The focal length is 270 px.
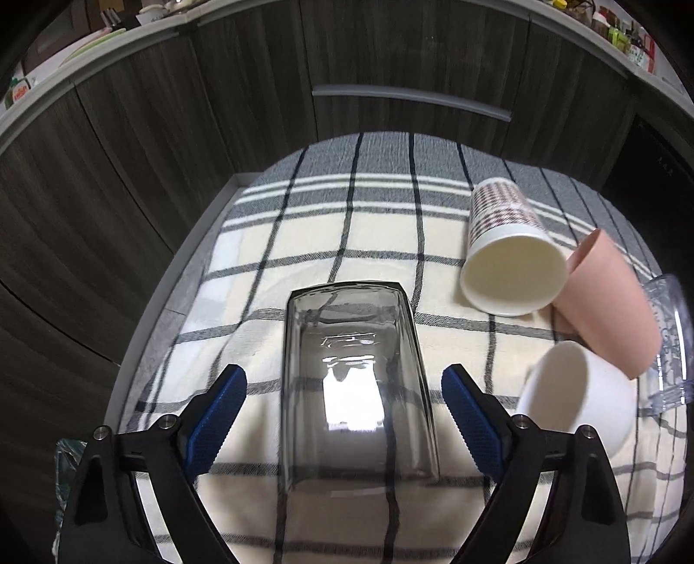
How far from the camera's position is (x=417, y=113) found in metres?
0.625

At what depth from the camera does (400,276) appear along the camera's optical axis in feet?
0.624

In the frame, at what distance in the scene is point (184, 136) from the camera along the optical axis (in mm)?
631

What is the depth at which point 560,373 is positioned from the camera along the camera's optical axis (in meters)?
0.107

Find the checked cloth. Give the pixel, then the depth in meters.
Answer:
(347,234), 0.214 meters

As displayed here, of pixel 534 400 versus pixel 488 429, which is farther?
pixel 534 400

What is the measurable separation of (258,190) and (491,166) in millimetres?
277

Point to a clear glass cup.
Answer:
(354, 382)

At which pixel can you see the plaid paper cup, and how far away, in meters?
(505, 242), 0.126 meters

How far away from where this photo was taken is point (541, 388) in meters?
0.121

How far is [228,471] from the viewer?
0.406 feet

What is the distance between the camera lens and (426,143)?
0.293 metres

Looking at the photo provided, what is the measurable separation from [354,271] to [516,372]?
0.451 feet

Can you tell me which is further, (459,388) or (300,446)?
(300,446)

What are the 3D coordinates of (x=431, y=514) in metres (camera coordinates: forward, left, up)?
(0.107, -0.050, -0.125)

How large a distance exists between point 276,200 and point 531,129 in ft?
2.595

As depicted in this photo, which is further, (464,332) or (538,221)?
(464,332)

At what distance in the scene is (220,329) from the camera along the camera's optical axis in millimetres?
175

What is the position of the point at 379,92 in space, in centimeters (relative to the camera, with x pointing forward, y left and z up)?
(59.4, -10.2, 57.4)

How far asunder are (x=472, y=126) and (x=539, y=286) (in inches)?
28.35
